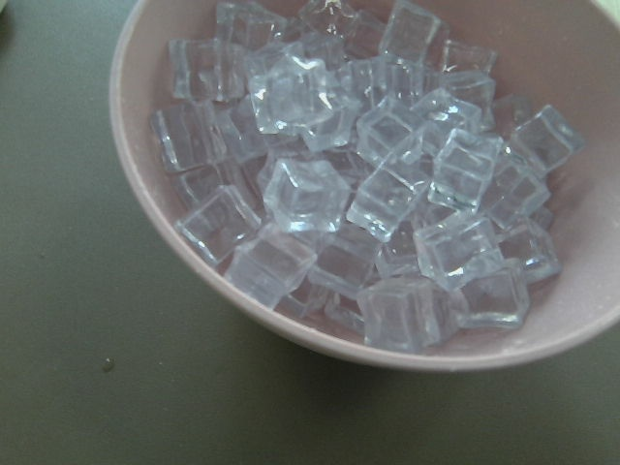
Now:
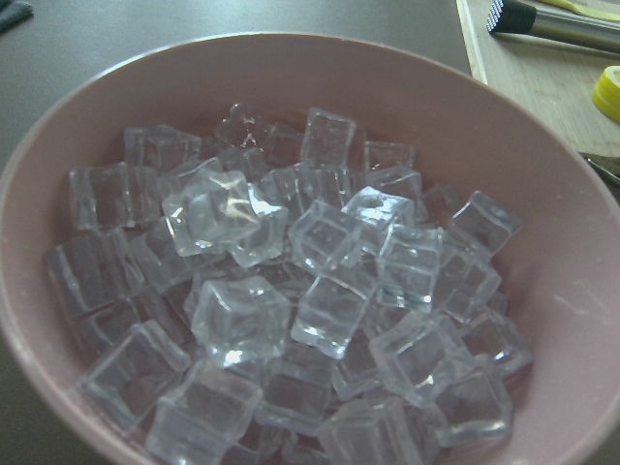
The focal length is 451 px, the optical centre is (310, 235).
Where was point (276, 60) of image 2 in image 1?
out of view
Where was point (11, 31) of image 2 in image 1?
out of view
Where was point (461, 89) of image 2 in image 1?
out of view
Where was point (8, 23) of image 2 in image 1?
out of view
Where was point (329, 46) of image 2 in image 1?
out of view
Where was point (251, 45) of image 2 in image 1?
out of view
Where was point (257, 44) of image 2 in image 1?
out of view
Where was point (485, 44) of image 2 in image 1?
out of view
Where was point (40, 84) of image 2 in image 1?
out of view
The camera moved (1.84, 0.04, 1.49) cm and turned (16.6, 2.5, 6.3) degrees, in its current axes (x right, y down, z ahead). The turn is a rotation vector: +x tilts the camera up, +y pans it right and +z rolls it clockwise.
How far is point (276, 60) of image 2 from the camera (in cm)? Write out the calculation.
Match in image 1: out of view, so can't triangulate
Depth ~ 23.1 cm
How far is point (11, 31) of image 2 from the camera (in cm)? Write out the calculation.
Match in image 1: out of view, so can't triangulate
Depth ~ 36.3 cm
